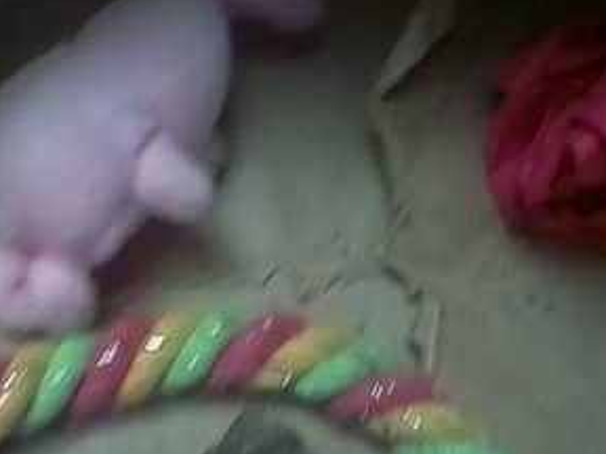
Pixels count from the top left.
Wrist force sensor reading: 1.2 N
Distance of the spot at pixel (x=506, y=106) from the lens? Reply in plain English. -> Roughly 16.4 cm from the viewpoint.
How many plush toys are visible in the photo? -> One plush toy.
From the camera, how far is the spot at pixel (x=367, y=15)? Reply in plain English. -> Maybe 18.1 cm.
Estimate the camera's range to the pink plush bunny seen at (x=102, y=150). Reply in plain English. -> Its depth is about 12.7 cm.
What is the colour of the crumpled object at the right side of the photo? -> Pinkish red.
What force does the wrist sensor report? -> The wrist sensor reports a force of 1.2 N.
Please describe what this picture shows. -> The picture shows a pink plush toy, a glossy twisted rope-like object in red, yellow and green, and a crumpled red object on a worn, greyish surface.
